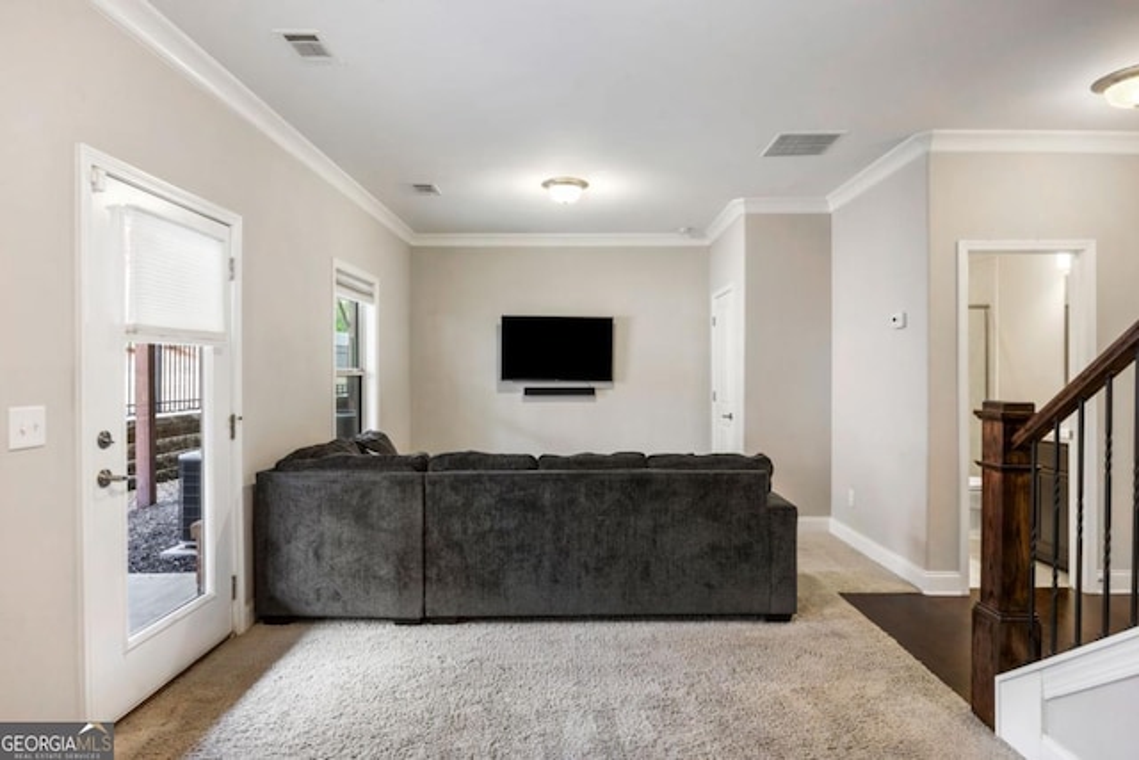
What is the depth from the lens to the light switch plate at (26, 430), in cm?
188.6
